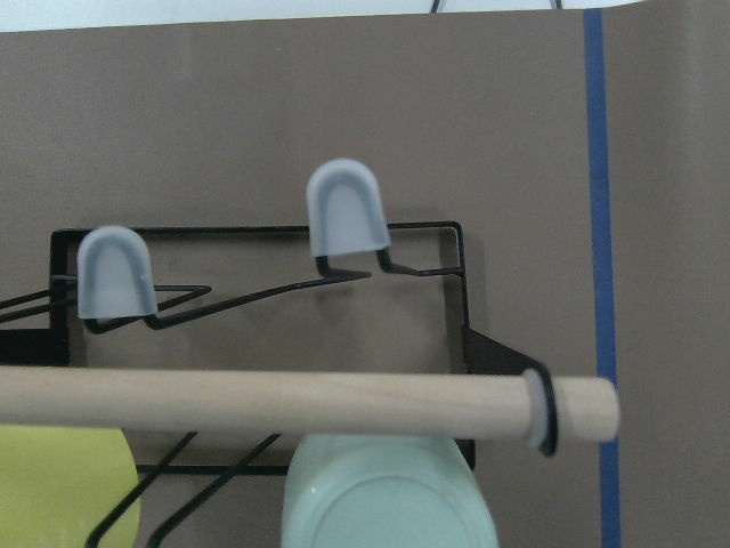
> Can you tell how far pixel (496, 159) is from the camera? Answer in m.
0.297
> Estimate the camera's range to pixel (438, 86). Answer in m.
0.301
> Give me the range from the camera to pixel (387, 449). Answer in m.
0.142
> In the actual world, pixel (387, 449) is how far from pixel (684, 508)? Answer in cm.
22.8
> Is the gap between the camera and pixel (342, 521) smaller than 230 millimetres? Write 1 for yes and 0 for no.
1
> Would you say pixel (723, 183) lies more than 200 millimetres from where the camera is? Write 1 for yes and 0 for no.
1
